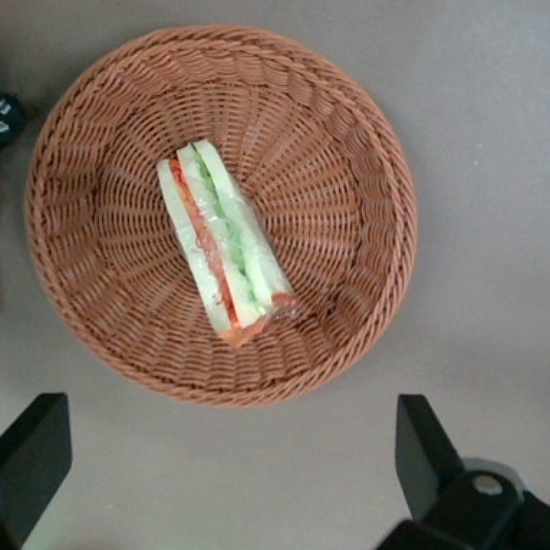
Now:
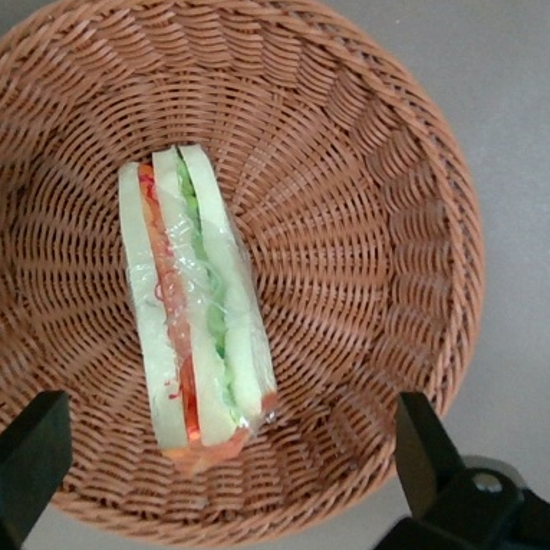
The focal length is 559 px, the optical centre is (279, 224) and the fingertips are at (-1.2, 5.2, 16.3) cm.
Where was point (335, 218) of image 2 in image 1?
[311, 170]
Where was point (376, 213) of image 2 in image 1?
[340, 160]
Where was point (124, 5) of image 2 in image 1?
[137, 58]
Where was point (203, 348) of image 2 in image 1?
[231, 272]
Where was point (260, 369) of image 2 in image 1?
[270, 279]
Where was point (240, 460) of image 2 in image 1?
[279, 346]
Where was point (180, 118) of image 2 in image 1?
[189, 121]
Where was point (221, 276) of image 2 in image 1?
[235, 225]
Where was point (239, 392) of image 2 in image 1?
[257, 294]
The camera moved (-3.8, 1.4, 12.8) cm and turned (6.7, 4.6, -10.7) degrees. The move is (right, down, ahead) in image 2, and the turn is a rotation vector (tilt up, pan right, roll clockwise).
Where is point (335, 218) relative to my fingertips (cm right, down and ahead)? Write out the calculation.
In image 1: (311, 170)
Lens distortion: small
Corrected for the turn = (311, 170) rotated by (-6.7, -4.6, 10.7) degrees = (270, 238)
Disparity in x = 270 - 335 = -65 px
Pixels from centre = 270 - 279 = -9 px
Depth = (focal length × move right - pixels from centre × move ahead) / disparity = (559 × (-3.8) - (-9) × 12.8) / (-65) = (-2124.2 - (-115.2)) / (-65) = -2009 / (-65) = 30.9 cm
Right of the camera = (x - centre x) × depth / focal length = (335 - 279) × 30.9 / 559 = 3.1 cm
Down from the camera = (y - centre y) × depth / focal length = (218 - 224) × 30.9 / 559 = -0.3 cm
Offset = (right, down, depth) - fingertips = (3.1, -0.3, 30.9) - (-1.2, 5.2, 16.3) = (4.3, -5.5, 14.6) cm
Between the fingers? no
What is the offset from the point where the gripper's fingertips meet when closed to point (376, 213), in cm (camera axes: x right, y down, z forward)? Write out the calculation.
In image 1: (340, 160)
Lens distortion: small
Corrected for the turn = (340, 160) rotated by (-6.7, -4.6, 10.7) degrees = (300, 234)
Disparity in x = 300 - 376 = -76 px
Pixels from centre = 300 - 279 = 21 px
Depth = (focal length × move right - pixels from centre × move ahead) / disparity = (559 × (-3.8) - 21 × 12.8) / (-76) = (-2124.2 - 268.8) / (-76) = -2393 / (-76) = 31.5 cm
Right of the camera = (x - centre x) × depth / focal length = (376 - 279) × 31.5 / 559 = 5.5 cm
Down from the camera = (y - centre y) × depth / focal length = (213 - 224) × 31.5 / 559 = -0.6 cm
Offset = (right, down, depth) - fingertips = (5.5, -0.6, 31.5) - (-1.2, 5.2, 16.3) = (6.7, -5.8, 15.2) cm
Between the fingers? no
